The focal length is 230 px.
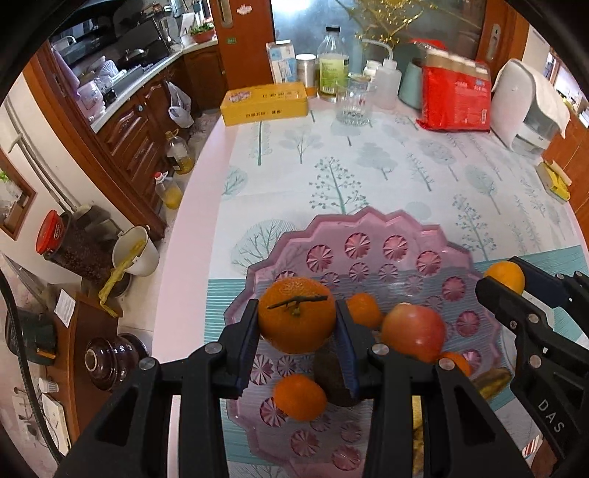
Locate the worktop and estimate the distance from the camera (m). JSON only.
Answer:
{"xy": [195, 206], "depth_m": 0.325}

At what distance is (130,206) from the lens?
2.956ft

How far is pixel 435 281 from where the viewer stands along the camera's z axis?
21.2cm

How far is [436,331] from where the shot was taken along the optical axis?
0.17m

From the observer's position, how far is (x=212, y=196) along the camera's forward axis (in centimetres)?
33.1

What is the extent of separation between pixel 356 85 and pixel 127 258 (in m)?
1.24

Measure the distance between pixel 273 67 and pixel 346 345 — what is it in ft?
1.93

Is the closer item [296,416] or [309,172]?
[296,416]

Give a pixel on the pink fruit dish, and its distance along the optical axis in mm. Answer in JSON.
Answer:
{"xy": [372, 235], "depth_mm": 226}

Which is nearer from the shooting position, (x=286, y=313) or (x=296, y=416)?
(x=286, y=313)

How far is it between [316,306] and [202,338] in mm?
196

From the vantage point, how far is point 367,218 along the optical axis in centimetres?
21.9

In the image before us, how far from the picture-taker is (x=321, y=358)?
0.592 feet

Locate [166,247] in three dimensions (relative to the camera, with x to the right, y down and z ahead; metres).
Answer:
(-0.721, -0.012, 1.143)

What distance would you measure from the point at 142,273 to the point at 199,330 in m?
1.05

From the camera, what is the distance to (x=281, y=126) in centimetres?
40.8

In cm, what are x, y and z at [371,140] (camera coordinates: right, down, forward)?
(14.8, -20.7, 37.6)

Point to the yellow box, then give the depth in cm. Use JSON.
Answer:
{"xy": [265, 104], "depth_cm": 39.1}

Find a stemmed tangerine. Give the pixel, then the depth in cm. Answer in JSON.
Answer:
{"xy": [295, 311], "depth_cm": 9.6}

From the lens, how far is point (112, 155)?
77.6 cm

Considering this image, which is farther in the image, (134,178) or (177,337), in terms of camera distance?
(134,178)
